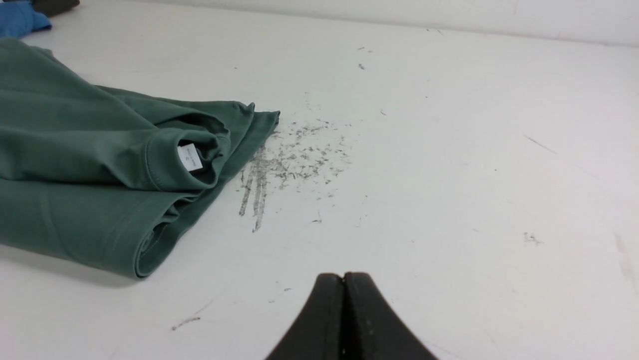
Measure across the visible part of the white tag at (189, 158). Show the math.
Physical span ≈ 2.2 cm
Edges: (184, 144), (194, 171)
Apparent span = √((194 - 184)² + (171 - 144)²) = 29 px
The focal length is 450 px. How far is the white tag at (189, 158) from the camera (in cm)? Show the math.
Distance = focal length × physical span / apparent span = 450 × 2.2 / 29 = 34.1 cm
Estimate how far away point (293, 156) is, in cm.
42.5
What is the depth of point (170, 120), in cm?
40.2
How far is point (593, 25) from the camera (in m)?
0.71
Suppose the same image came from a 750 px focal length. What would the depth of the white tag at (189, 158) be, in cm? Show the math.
Distance = focal length × physical span / apparent span = 750 × 2.2 / 29 = 56.9 cm
